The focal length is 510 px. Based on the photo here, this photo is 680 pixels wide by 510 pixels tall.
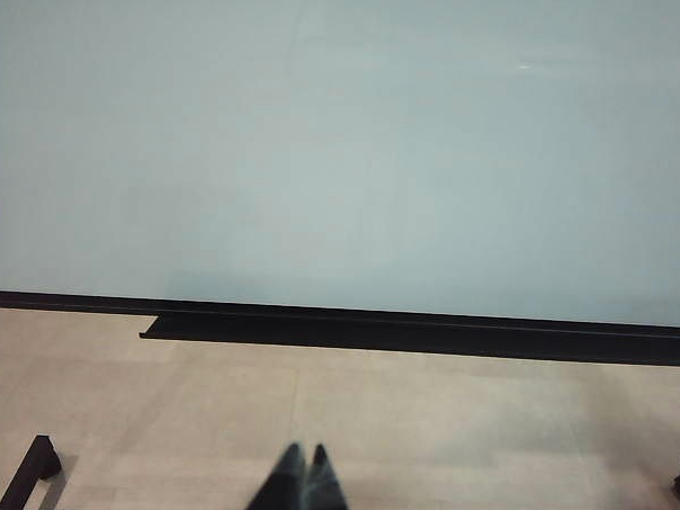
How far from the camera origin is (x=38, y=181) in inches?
14.30

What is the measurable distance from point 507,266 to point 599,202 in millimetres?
77

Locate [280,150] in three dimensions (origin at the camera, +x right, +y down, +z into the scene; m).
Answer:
(-0.039, -0.070, 0.342)

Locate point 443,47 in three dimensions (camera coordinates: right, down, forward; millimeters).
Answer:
(60, -121, 300)

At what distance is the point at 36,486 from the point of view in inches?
11.35

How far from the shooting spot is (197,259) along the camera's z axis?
395 mm

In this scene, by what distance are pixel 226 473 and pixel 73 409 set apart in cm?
11.5

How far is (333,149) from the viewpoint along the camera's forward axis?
0.339m

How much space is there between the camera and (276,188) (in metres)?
0.358

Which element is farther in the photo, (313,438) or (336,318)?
(336,318)

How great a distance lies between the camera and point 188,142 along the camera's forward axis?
34.2 centimetres

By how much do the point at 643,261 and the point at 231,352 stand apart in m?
0.314

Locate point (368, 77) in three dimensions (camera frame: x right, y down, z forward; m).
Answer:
(0.018, -0.108, 0.312)

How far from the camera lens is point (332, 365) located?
14.63 inches

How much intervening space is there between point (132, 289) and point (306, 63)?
22.7 cm

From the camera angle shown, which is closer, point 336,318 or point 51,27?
point 51,27

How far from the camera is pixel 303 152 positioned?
34.1cm

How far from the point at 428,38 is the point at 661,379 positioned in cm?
29.5

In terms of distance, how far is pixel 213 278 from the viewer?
404mm

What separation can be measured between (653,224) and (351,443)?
0.260 meters

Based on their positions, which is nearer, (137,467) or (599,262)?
(137,467)
